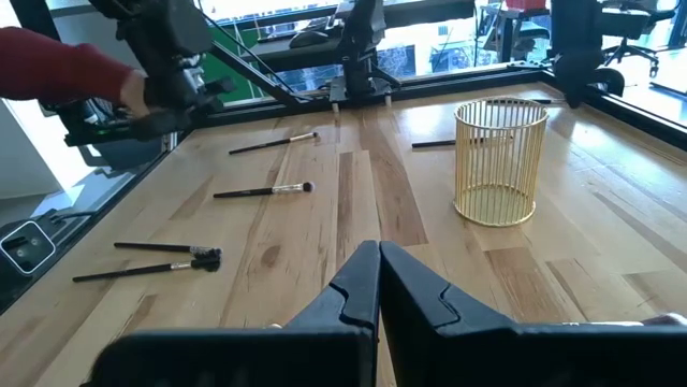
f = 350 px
1. lateral delta fingertips to the cup seen at (497, 161)
Round it.
Seen from the wrist camera, the cup seen at (497, 161) is offset from the fingertips by 12 cm to the right.
2. In the direction the fingers point, how far is the cup seen at (497, 161) ahead of the jaws? Round it.
Projected onto the approach axis, the distance from the fingertips to the cup seen at (497, 161) comes to 20 cm.
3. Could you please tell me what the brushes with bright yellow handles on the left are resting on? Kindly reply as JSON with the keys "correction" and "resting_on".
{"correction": "The brushes on the left have black handles, not bright yellow ones.", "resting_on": "a wooden tabletop"}
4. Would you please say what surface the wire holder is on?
On the wooden tabletop
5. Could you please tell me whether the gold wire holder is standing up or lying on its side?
The gold wire holder is standing upright.
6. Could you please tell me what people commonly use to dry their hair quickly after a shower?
A hair dryer
